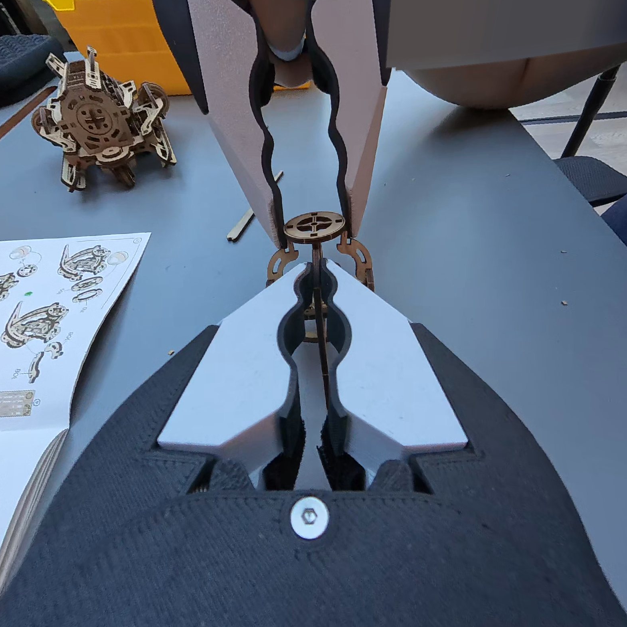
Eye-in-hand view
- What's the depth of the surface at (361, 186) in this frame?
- approximately 14 centimeters
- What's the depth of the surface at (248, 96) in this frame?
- approximately 13 centimeters
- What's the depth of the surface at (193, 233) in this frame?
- approximately 26 centimeters
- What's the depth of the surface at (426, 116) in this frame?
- approximately 34 centimeters
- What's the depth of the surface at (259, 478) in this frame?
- approximately 15 centimeters
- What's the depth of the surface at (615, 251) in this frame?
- approximately 22 centimeters
